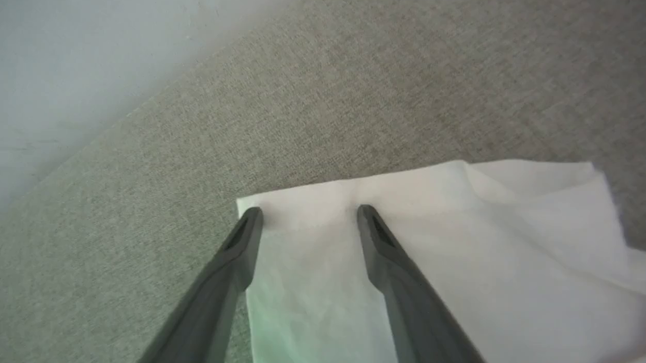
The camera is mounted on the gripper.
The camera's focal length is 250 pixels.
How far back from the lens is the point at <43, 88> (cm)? Estimated at 20.1 cm.
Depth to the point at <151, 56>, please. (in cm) It's roughly 22.0 cm from the lens.
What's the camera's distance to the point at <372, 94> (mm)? It's roughly 117 mm from the lens.
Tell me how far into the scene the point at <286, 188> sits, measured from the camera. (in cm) 11.4 cm from the camera.
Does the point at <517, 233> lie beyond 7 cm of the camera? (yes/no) Yes.
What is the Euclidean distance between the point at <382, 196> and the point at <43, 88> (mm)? Somewhere around 291 mm.
